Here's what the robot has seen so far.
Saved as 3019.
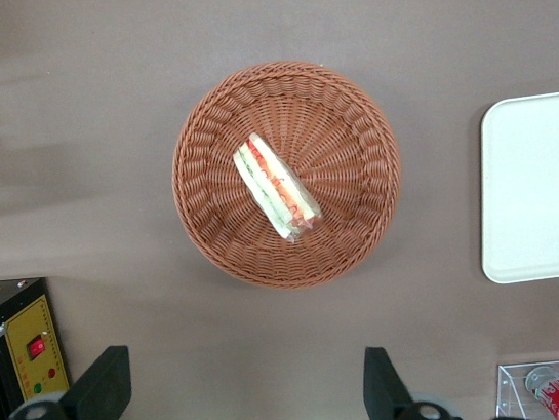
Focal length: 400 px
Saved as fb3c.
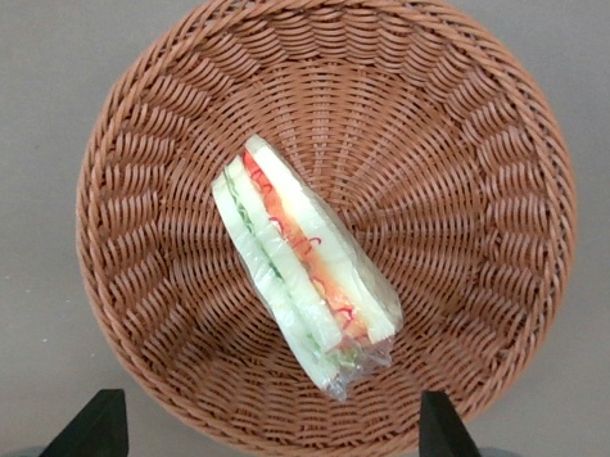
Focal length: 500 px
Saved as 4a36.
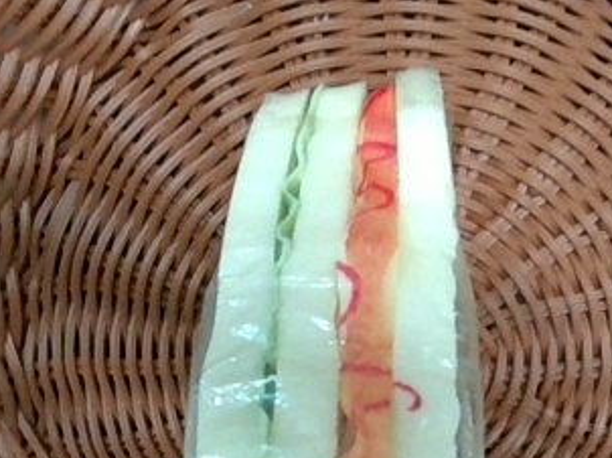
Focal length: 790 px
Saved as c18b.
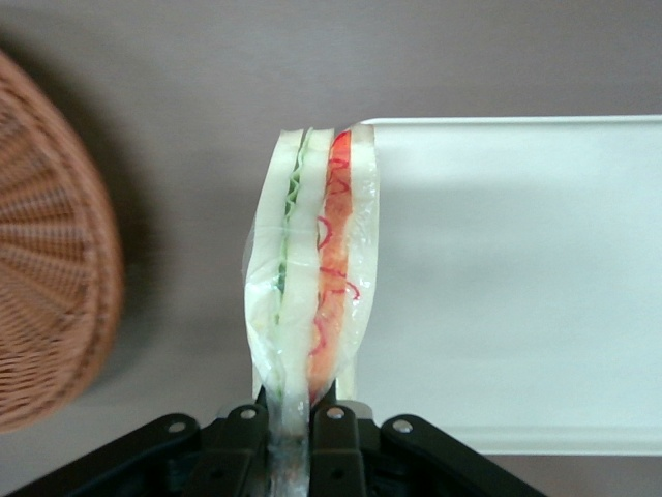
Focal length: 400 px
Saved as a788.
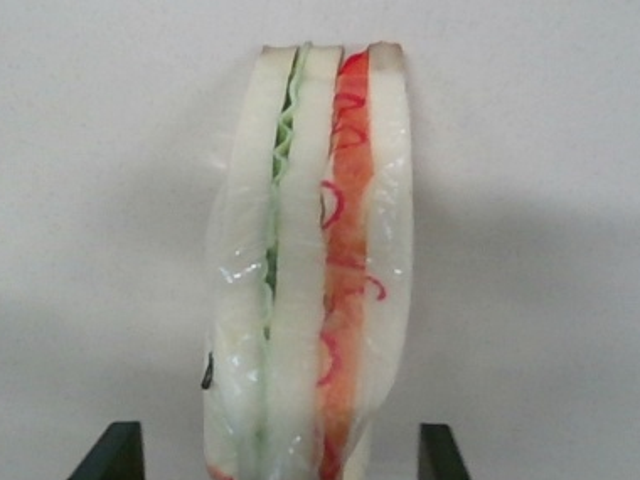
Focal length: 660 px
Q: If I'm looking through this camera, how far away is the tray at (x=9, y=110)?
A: 21.9 centimeters
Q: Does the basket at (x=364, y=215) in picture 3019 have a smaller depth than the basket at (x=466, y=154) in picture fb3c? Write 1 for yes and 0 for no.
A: 0
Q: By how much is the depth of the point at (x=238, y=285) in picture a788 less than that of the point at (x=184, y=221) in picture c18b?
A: 12.7 centimeters
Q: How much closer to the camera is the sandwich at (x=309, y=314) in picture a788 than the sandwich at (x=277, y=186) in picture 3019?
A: 31.5 centimeters
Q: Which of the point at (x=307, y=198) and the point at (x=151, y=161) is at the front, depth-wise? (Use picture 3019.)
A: The point at (x=307, y=198)
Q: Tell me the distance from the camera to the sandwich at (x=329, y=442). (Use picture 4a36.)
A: 13.5 centimeters
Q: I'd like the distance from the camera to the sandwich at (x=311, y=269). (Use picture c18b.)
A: 14.3 centimeters
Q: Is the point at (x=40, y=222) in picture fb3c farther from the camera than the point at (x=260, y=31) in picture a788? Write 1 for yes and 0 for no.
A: 1
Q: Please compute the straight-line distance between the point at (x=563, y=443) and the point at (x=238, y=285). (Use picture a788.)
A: 15.8 centimeters
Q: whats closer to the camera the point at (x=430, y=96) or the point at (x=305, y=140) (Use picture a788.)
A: The point at (x=305, y=140)
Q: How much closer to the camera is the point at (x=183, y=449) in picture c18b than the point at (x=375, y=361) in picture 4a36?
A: 3.8 centimeters
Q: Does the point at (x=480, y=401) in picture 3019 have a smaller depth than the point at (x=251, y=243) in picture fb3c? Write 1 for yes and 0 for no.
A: 0
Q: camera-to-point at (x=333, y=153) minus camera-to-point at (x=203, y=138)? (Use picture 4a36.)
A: -5.3 centimeters
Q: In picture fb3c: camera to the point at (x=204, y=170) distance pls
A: 32.7 centimeters
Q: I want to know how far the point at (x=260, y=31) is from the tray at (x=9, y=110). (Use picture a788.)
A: 8.8 centimeters
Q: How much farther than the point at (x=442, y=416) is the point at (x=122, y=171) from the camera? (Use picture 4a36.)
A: 9.0 centimeters
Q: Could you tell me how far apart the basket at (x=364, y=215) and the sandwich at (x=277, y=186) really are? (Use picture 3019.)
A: 14.4 centimeters
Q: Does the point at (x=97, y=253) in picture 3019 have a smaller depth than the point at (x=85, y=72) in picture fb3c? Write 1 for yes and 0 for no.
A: 0
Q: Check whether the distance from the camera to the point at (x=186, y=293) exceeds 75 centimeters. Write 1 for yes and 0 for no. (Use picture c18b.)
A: 0
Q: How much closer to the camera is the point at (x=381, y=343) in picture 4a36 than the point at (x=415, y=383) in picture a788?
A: 9.9 centimeters
